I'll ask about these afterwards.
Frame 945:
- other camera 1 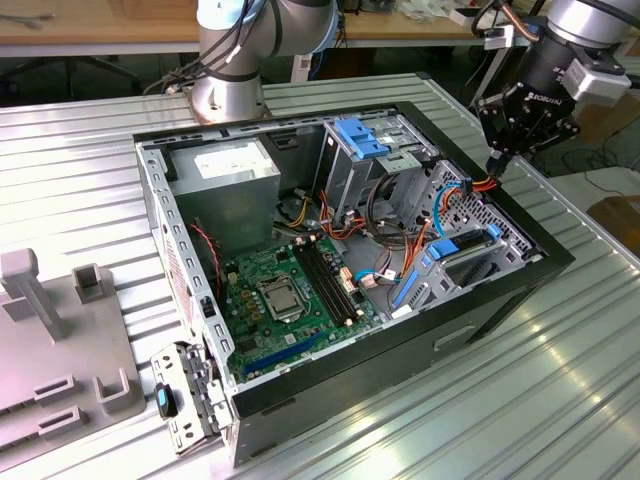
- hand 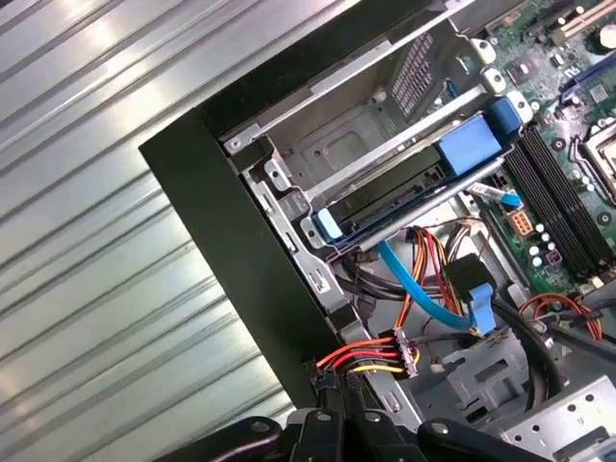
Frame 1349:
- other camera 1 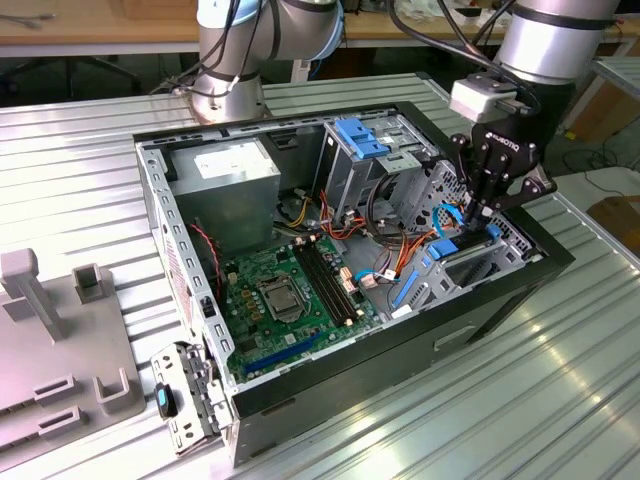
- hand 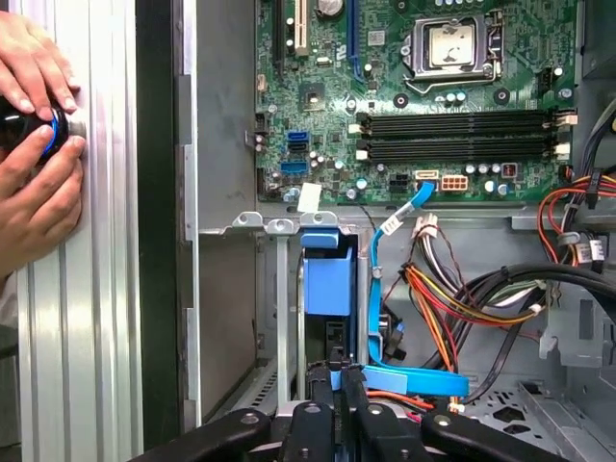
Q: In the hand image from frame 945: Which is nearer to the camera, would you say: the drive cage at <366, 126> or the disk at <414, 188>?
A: The disk
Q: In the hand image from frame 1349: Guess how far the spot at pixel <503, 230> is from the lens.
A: Roughly 30 centimetres
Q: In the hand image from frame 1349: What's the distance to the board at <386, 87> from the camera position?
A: Roughly 31 centimetres
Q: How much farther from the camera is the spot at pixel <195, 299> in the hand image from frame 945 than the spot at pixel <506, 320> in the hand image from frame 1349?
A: 12 centimetres
